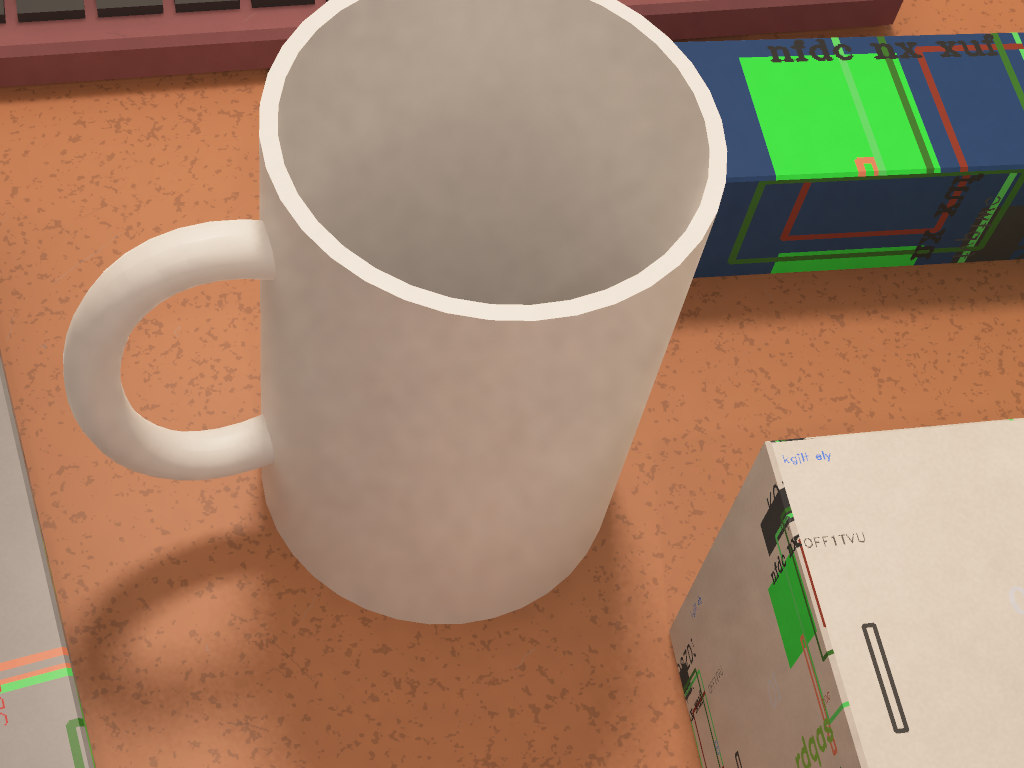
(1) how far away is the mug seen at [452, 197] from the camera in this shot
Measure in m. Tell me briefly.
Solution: Roughly 0.338 meters.
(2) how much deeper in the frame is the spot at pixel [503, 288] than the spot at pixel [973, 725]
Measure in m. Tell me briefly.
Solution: Just about 0.108 meters.
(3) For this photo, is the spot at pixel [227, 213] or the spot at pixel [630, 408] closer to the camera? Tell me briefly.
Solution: the spot at pixel [630, 408]
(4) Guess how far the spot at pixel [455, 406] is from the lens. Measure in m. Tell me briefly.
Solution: About 0.267 meters from the camera.
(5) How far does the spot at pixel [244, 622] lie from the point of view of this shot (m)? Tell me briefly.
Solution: I'd say 0.334 meters.
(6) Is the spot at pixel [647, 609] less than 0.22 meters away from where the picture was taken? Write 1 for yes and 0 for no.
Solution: 0
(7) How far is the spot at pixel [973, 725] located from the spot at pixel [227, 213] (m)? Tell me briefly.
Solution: Straight line: 0.218 meters.
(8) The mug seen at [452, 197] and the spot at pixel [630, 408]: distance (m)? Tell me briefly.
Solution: The distance is about 0.071 meters.
